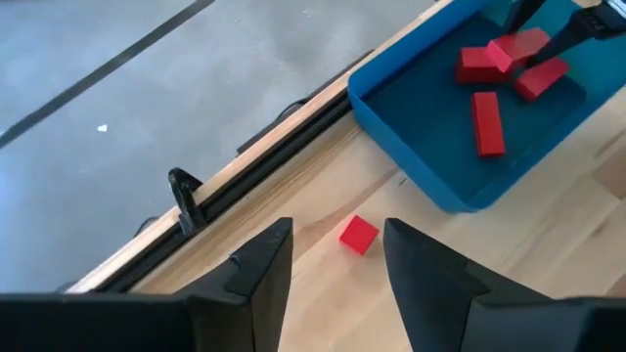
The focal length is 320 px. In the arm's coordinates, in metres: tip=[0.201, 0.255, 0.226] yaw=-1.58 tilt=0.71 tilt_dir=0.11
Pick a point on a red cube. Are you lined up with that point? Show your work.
Red cube: pixel (359, 235)
Where the gripper would land if it went straight down: (349, 275)
Gap right in the picture ~ 0.012 m
Gap up in the picture ~ 0.038 m
Picture right, in the arm's axes = (cos(yaw), sin(yaw)) = (cos(-1.58), sin(-1.58)) = (-0.009, -1.000)
Picture up, in the arm's axes = (-sin(yaw), cos(yaw)) = (1.000, -0.009)
Move = gap right * picture right + gap up * picture up = 0.012 * (-0.009, -1.000) + 0.038 * (1.000, -0.009) = (0.038, -0.012) m
New position = tip + move = (0.201, 0.255) + (0.038, -0.012) = (0.239, 0.243) m
Distance to move = sqrt(0.038**2 + (-0.012)**2) = 0.040 m
Lined up (within 0.02 m)? 0.040 >= 0.02, so no
